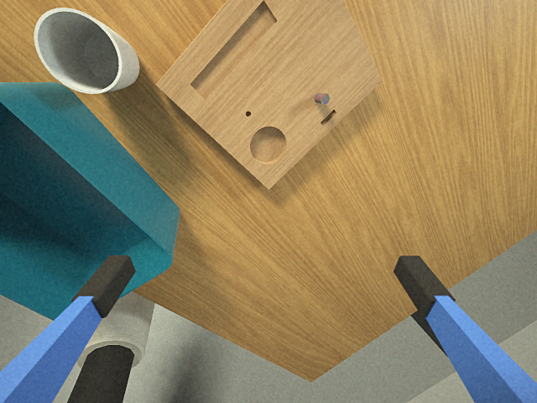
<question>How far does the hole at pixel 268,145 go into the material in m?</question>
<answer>~0.009 meters</answer>
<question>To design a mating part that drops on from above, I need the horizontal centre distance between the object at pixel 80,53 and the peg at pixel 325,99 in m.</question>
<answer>~0.198 meters</answer>
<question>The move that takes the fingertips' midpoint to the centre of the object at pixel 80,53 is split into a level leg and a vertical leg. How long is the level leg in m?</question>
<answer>~0.123 meters</answer>
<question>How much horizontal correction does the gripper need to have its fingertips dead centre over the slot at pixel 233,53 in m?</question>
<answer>~0.089 meters</answer>
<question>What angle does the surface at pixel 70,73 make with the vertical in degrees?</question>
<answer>~1 deg</answer>
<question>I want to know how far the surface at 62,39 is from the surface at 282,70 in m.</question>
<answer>~0.174 meters</answer>
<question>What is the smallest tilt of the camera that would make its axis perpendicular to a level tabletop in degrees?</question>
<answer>~31 deg</answer>
